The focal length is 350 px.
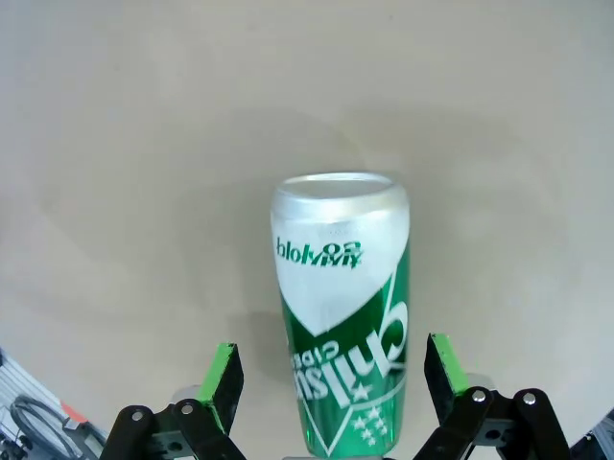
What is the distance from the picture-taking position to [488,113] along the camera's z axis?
123 millimetres

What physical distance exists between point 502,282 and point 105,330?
0.22 m

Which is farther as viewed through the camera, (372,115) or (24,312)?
(24,312)

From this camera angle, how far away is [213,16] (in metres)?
0.12

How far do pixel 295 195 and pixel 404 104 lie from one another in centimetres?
6.1

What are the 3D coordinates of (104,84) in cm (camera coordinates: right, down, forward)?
(-9.9, -7.3, 13.4)

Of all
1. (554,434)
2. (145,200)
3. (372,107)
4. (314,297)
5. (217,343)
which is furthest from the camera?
(217,343)

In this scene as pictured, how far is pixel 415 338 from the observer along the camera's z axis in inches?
6.31

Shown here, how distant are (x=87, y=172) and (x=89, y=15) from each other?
0.08m

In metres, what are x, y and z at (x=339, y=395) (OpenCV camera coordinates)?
(0.010, 0.058, 0.119)

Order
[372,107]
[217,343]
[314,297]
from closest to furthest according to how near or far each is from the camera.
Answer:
[314,297] < [372,107] < [217,343]

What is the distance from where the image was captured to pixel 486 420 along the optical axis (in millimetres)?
81

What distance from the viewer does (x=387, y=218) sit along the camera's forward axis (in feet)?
0.33

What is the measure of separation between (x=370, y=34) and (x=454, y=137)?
5.3 centimetres

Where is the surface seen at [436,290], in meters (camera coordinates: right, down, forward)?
(0.057, 0.024, 0.151)

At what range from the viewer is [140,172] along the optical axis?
14.6 cm

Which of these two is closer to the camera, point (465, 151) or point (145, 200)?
point (465, 151)

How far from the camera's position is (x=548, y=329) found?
0.498ft

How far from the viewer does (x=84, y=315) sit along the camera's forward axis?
18.1cm

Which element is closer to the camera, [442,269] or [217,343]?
[442,269]

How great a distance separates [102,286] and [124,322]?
2.5cm

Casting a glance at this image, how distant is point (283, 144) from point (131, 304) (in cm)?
12.0

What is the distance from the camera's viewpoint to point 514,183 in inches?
5.15
